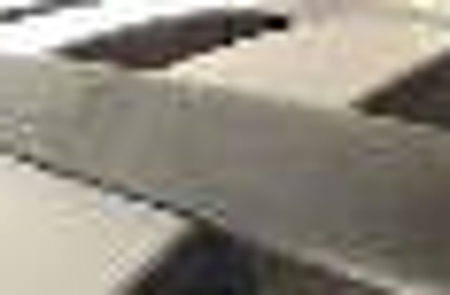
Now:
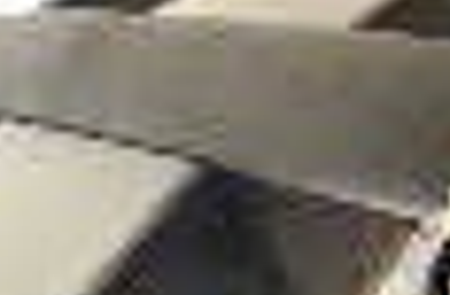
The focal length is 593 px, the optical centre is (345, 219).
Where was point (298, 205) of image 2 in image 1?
[288, 273]
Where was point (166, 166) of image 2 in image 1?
[162, 221]
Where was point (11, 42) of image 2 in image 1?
[18, 80]
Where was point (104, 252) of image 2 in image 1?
[96, 294]
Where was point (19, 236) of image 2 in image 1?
[12, 270]
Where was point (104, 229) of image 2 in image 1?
[98, 272]
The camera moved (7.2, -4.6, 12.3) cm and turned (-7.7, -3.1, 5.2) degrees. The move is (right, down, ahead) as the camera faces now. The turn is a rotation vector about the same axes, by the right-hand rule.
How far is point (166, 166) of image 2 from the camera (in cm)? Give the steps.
Same point in image 1: (162, 221)
Lens distortion: small
With the camera's turn undone = (162, 221) rotated by (7.7, 3.1, -5.2) degrees = (193, 157)
Disparity in x = 193 - 166 = 27 px
Pixels from centre = 193 - 345 = -152 px
Depth = (focal length · move right - pixels from centre · move ahead) / disparity = (593 · 7.2 - (-152) · 12.3) / 27 = (4269.6 - (-1869.6)) / 27 = 6139.2 / 27 = 227.4 cm
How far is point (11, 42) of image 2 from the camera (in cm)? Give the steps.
Same point in image 1: (18, 80)
Lens distortion: too large to triangulate
Estimated depth ≈ 254.4 cm
